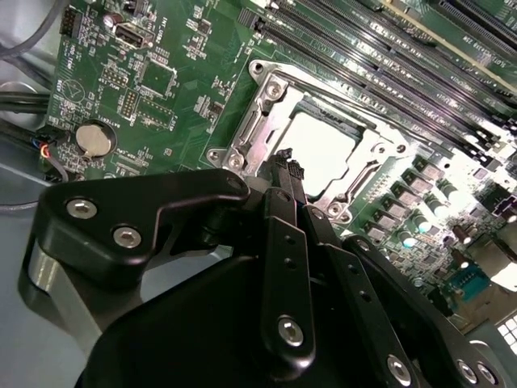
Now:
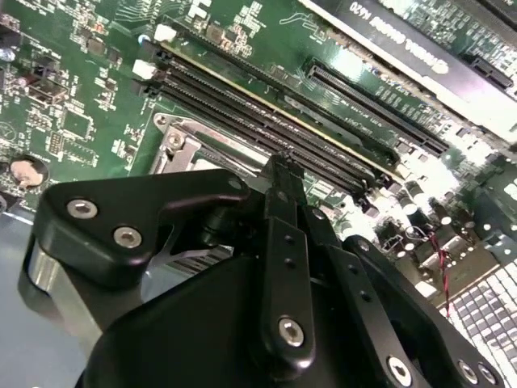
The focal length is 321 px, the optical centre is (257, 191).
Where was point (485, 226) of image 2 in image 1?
out of view
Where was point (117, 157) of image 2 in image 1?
[199, 117]
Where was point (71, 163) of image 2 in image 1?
[144, 127]
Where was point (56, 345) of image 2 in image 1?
hidden
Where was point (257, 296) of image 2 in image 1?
on the gripper
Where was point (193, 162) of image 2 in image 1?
[291, 117]
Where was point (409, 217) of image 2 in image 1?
out of view
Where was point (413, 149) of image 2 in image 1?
out of view
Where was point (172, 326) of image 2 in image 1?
on the gripper
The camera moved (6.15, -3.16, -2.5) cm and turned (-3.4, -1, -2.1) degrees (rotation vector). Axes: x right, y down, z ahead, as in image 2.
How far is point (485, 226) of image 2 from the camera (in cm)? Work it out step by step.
Same point in image 1: out of view, so can't triangulate
Estimated depth ≈ 20.1 cm
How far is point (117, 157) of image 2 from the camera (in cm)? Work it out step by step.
Same point in image 1: (199, 117)
Lens distortion: small
With the camera's turn undone = (199, 117) rotated by (3.4, 1, 2.1) degrees = (207, 95)
Disparity in x = 207 - 117 = 90 px
Pixels from centre = 207 - 257 = -50 px
Depth = (focal length * move right - pixels from centre * move ahead) / disparity = (321 * 6.15 - (-50) * (-2.5)) / 90 = (1974.15 - 125) / 90 = 1849.15 / 90 = 20.5 cm
